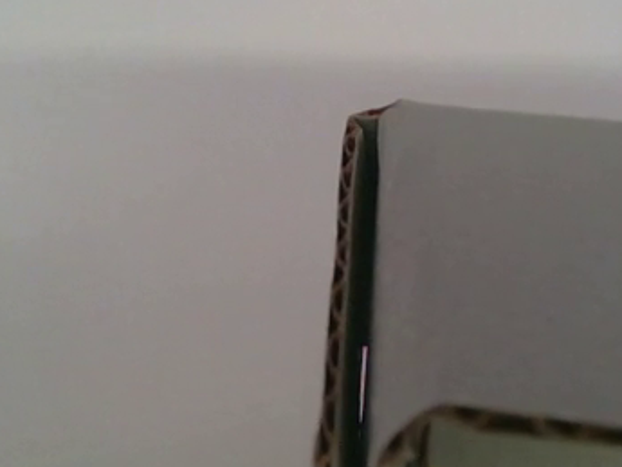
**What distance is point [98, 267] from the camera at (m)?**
Roughly 0.152m from the viewpoint.

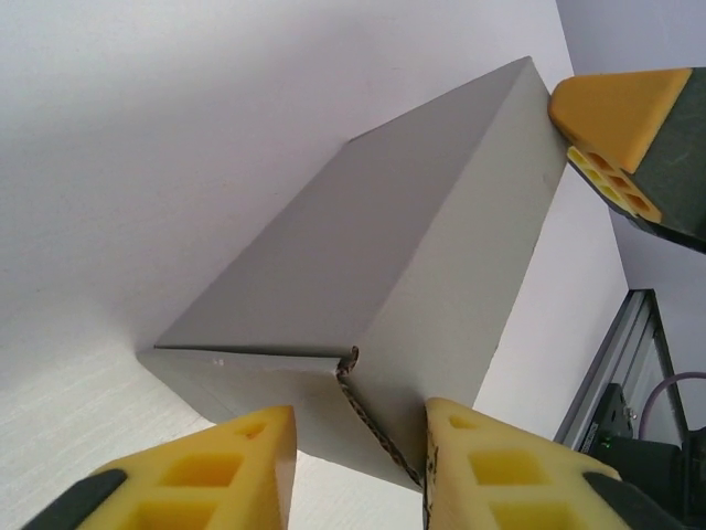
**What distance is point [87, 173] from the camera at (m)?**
Roughly 0.145m from the viewpoint.

